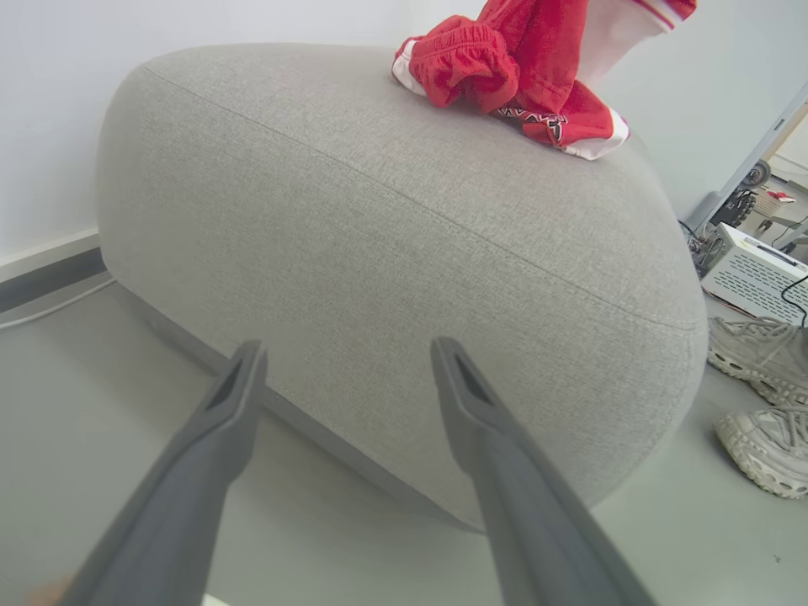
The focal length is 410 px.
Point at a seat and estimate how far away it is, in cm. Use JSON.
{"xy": [389, 235], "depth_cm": 27.9}
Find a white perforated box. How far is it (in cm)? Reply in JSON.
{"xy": [763, 279], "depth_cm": 105.5}
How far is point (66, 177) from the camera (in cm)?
49.8
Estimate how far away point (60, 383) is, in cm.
45.6
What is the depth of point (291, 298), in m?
0.325
